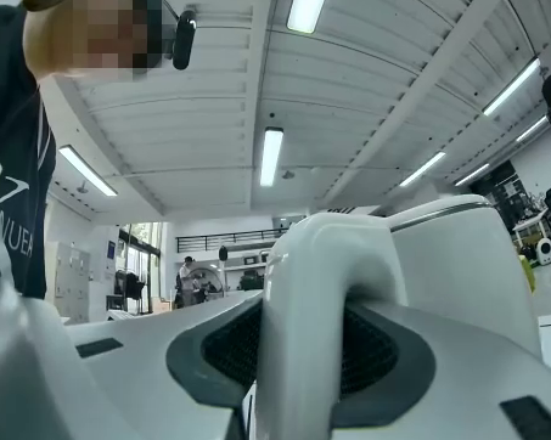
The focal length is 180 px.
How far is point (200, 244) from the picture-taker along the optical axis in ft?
20.402

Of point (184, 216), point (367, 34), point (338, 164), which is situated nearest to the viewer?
point (367, 34)

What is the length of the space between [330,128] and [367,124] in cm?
60.3

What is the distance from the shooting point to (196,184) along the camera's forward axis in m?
3.354

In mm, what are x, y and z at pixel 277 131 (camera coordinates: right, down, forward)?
(11, -956, 1857)

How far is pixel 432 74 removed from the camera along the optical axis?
128.3 cm

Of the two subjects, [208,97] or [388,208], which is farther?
[388,208]

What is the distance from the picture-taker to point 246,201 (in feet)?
13.451

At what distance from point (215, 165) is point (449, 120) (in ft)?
13.821

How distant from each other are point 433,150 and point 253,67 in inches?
155.69

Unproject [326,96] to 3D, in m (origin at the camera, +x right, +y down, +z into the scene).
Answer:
(0.584, -1.478, 1.846)

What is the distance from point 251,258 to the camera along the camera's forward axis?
3.649m

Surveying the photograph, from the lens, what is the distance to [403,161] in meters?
3.272

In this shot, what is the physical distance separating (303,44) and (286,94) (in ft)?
1.962

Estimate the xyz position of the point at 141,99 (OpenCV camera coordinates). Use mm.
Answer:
(-1526, -1272, 1571)

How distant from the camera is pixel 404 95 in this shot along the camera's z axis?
1.740 meters

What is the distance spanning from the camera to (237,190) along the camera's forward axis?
3765 mm

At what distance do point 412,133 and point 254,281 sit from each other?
3951 mm

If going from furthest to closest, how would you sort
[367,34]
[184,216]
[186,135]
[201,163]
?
[184,216], [201,163], [186,135], [367,34]

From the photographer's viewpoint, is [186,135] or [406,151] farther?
[406,151]

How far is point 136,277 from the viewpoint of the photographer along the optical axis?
199.37 inches

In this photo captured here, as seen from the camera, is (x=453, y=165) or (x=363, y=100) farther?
(x=453, y=165)

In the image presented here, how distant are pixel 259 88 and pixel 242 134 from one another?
741mm
